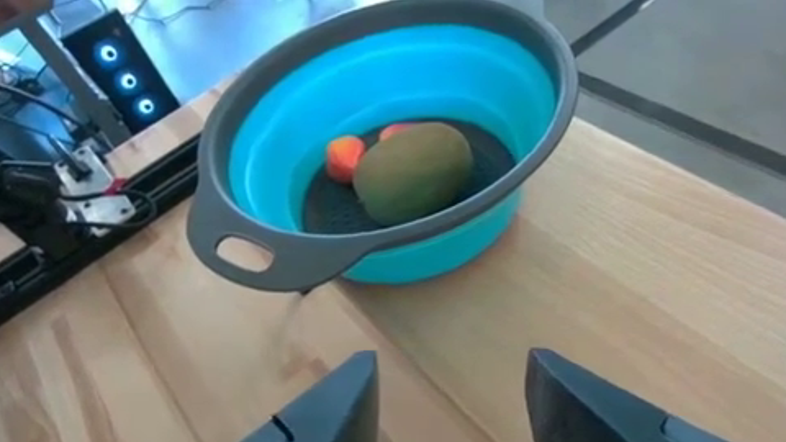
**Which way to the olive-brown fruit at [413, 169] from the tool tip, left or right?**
Left.

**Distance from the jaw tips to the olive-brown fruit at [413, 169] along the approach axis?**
~7.8 in.

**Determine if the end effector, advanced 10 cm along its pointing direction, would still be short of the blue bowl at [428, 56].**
Yes.

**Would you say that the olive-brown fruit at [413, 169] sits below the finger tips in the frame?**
No.

